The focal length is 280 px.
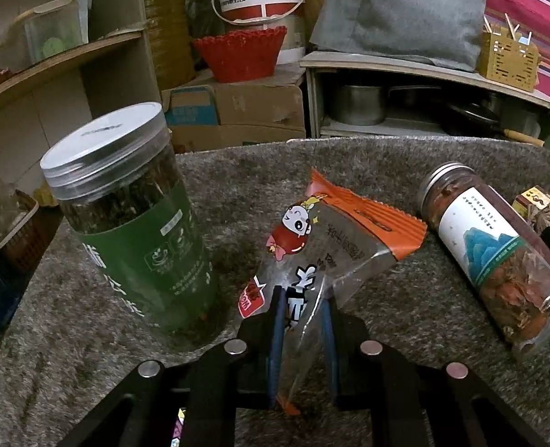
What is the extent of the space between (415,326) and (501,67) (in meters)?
0.730

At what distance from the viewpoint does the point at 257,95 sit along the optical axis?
1.808ft

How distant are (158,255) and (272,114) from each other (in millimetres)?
512

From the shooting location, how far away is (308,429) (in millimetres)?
111

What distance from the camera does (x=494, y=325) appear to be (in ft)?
0.425

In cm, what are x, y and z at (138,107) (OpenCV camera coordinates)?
(-6.2, -5.2, 10.8)

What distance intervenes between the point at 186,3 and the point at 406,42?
0.687m

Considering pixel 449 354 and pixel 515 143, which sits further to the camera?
pixel 515 143

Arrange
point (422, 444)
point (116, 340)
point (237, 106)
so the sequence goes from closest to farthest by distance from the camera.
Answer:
point (422, 444), point (116, 340), point (237, 106)

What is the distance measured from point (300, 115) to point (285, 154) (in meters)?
0.296

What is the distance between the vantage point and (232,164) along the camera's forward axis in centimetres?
28.9

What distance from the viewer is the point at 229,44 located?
541 millimetres

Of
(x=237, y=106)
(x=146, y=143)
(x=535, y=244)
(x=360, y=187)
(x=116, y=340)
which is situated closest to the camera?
(x=146, y=143)

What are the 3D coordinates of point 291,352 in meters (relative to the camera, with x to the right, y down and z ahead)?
(0.007, 0.061, 0.123)

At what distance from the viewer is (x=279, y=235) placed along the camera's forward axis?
15.3cm

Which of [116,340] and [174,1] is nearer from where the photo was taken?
[116,340]

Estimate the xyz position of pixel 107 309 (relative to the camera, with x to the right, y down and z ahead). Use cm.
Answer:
(-12.7, 6.3, 17.6)

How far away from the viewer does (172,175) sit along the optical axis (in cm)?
11.2

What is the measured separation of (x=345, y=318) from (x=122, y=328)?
15.4 centimetres

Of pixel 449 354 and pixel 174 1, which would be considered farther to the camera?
pixel 174 1

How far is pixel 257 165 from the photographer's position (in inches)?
11.19

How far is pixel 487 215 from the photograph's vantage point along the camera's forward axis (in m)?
0.139

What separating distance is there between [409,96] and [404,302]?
85.8 centimetres
